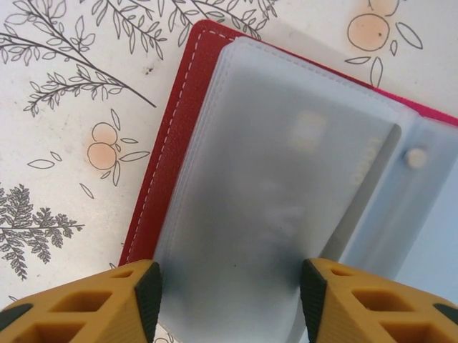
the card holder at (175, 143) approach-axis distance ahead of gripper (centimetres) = 1.5
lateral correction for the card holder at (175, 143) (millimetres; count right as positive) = -18
